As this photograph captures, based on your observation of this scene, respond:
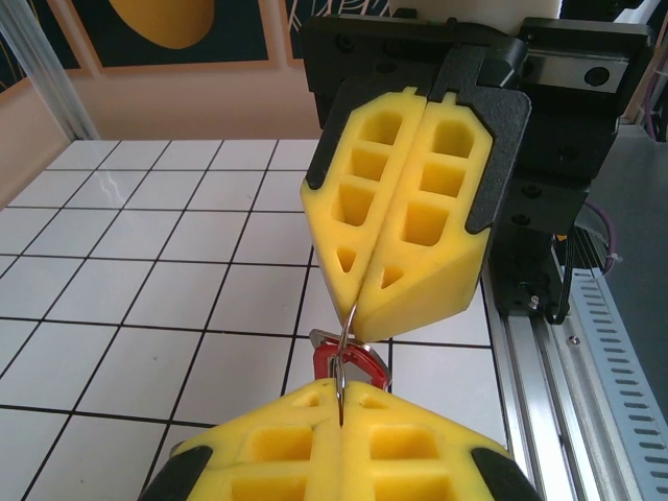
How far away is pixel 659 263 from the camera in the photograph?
464 mm

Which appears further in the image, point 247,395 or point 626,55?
point 247,395

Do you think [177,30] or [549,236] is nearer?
[549,236]

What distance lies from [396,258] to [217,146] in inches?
26.63

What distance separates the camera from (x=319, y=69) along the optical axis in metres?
0.143

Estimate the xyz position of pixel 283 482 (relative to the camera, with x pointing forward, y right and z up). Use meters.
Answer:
(0.059, -0.007, -0.033)

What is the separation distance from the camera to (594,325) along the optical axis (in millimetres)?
413

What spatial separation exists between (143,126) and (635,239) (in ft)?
2.731

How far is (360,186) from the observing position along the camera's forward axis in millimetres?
110

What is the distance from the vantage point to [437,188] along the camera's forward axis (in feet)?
0.360

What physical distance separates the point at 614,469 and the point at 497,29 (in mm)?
353

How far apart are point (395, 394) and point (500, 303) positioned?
0.152 meters

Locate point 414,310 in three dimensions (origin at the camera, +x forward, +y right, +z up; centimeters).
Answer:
(10.7, 2.1, -1.5)

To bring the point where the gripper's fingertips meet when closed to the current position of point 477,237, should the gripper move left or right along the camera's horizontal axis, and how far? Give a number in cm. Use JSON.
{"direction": "right", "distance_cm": 3.3}

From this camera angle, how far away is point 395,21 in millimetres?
130

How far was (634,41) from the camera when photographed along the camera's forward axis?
0.365 ft

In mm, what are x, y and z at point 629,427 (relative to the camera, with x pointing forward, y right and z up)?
(344, 250, -147)

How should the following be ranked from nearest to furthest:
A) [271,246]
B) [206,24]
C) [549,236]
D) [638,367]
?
[638,367], [549,236], [271,246], [206,24]

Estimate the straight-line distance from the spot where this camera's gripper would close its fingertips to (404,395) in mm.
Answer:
309

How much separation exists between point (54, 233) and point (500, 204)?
65.3 centimetres

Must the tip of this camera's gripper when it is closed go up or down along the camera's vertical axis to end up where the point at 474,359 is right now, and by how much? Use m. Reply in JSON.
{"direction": "down", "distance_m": 0.069}

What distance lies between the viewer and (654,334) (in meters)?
0.402

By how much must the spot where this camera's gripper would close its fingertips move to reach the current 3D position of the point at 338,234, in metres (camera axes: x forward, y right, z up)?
(0.013, 0.000, 0.039)

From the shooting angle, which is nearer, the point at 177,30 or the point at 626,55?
the point at 626,55

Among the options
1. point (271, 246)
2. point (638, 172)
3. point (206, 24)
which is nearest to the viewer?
point (271, 246)

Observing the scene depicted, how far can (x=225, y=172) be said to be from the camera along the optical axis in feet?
2.161

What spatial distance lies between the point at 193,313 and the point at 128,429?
0.133m
